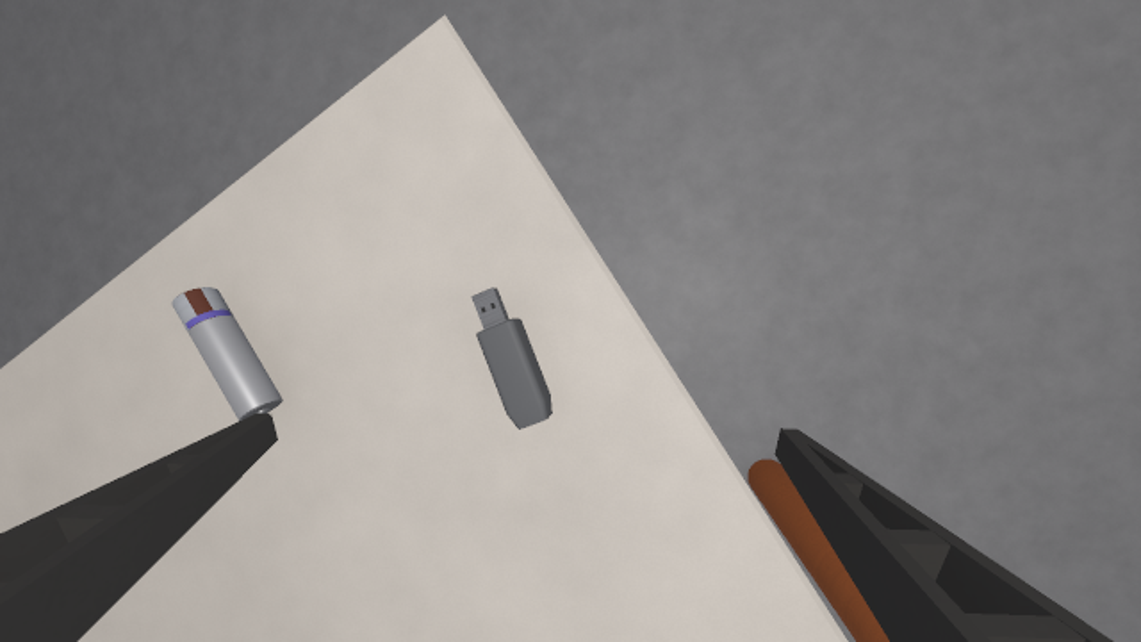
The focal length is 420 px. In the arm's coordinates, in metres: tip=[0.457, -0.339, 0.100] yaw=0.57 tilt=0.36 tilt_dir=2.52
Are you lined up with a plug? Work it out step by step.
Plug: at (512, 362)
Spot straight below the gripper: (567, 388)
Offset right in the picture ≈ -0.015 m
Offset up in the picture ≈ 0.010 m
Picture right, in the arm's axes = (cos(yaw), sin(yaw)) = (cos(0.57), sin(0.57)) = (0.842, 0.540)
Picture up, in the arm's axes = (-sin(yaw), cos(yaw)) = (-0.540, 0.842)
Move = offset right × picture right + offset up × picture up = -0.015 × (0.842, 0.540) + 0.010 × (-0.540, 0.842) = (-0.018, 0.000) m
New position = tip + move = (0.457, -0.339) + (-0.018, 0.000) = (0.439, -0.339) m
Distance to move = √((-0.018)² + 0.000²) = 0.018 m
Lined up (within 0.02 m)? 0.018 < 0.02, so yes
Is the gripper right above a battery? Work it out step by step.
Battery: at (227, 352)
Spot straight below the gripper: (567, 388)
Offset right in the picture ≈ -0.121 m
Offset up in the picture ≈ 0.008 m
Picture right, in the arm's axes = (cos(yaw), sin(yaw)) = (cos(0.57), sin(0.57)) = (0.842, 0.540)
Picture up, in the arm's axes = (-sin(yaw), cos(yaw)) = (-0.540, 0.842)
Move = offset right × picture right + offset up × picture up = -0.121 × (0.842, 0.540) + 0.008 × (-0.540, 0.842) = (-0.106, -0.059) m
New position = tip + move = (0.457, -0.339) + (-0.106, -0.059) = (0.351, -0.398) m
Distance to move = √((-0.106)² + (-0.059)²) = 0.121 m
Lined up (within 0.02 m)? 0.121 ≥ 0.02, so no
